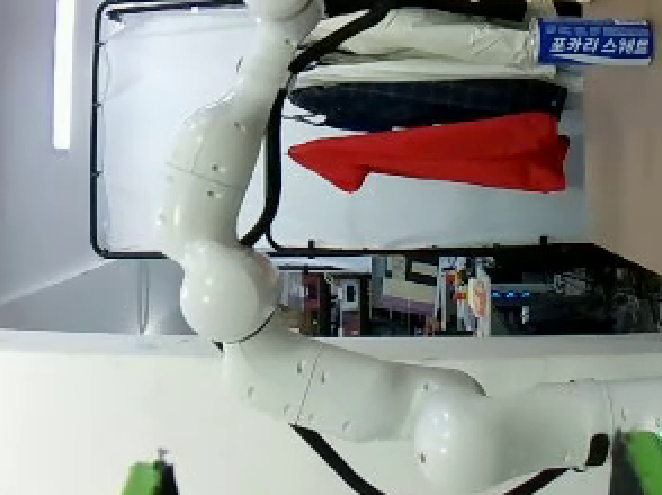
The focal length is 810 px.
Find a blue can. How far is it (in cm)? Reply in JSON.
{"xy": [566, 41], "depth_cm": 84.4}
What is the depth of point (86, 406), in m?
2.008
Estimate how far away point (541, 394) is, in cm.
97.9
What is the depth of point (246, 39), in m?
2.802
